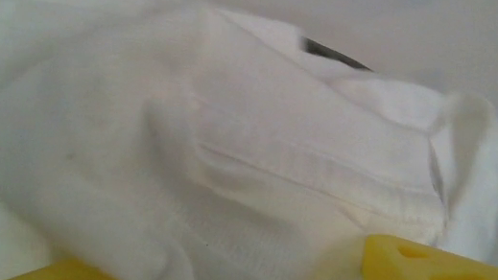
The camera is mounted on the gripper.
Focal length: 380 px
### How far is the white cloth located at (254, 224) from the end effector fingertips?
13 mm

